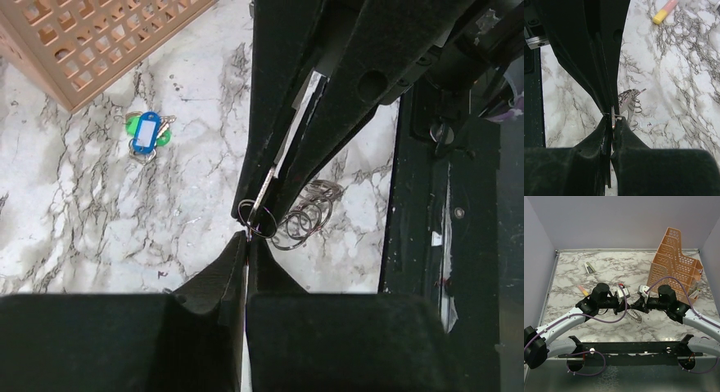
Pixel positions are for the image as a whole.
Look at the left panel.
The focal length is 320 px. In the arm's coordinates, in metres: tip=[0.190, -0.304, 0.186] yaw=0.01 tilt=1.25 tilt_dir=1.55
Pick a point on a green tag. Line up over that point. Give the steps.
Green tag: pixel (133, 125)
Going straight down, the gripper lands at: (250, 240)
Error right in the picture ≈ -0.118 m
Error up in the picture ≈ 0.160 m
Picture right, in the arm's axes = (cos(yaw), sin(yaw)) = (cos(0.01), sin(0.01)) = (1.000, 0.010)
Picture up, in the arm's axes = (-sin(yaw), cos(yaw)) = (-0.010, 1.000)
Move = error right · picture right + error up · picture up = -0.118 · (1.000, 0.010) + 0.160 · (-0.010, 1.000) = (-0.120, 0.159) m
Goal = tip + move = (0.190, -0.304) + (-0.120, 0.159) = (0.070, -0.145) m
Length of the move = √((-0.120)² + 0.159²) = 0.199 m
Lined up before the move (within 0.02 m)? 0.199 ≥ 0.02, so no
